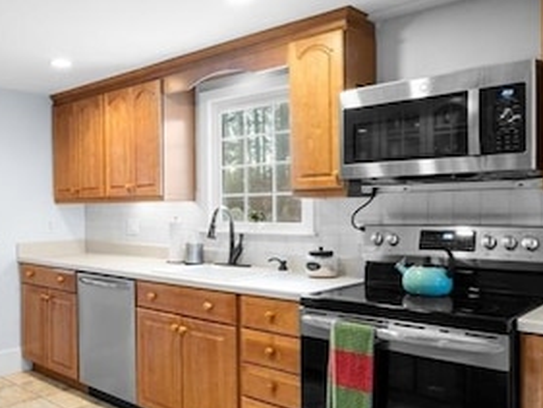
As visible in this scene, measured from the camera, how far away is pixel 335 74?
2838 mm

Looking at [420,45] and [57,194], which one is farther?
[57,194]

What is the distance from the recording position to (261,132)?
11.7ft

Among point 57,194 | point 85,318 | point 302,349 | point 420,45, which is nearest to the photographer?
point 302,349

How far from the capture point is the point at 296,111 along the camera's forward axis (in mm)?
2962

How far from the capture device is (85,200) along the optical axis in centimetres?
408

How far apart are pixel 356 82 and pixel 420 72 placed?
296 mm

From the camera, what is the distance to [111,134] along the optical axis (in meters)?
3.89

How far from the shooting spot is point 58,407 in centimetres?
335

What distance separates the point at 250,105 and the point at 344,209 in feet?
3.21

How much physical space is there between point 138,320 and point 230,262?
27.3 inches

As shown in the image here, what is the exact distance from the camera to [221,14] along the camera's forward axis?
2.79m

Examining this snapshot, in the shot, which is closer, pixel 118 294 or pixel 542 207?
pixel 542 207

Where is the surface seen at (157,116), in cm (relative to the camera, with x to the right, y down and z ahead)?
(-76, -57, 361)

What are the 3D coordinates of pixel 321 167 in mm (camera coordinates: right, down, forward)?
(218, -176, 2867)

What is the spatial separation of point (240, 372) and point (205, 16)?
5.78 ft

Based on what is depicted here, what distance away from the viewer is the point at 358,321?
7.50ft

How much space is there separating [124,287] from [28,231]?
4.61ft

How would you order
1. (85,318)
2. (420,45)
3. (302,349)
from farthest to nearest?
(85,318), (420,45), (302,349)

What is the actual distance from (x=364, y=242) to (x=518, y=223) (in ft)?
2.22

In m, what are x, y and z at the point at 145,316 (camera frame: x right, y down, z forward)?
(-0.74, 0.66, 3.16)

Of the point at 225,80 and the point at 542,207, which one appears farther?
the point at 225,80

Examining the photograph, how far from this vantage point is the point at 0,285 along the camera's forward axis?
3.95 metres
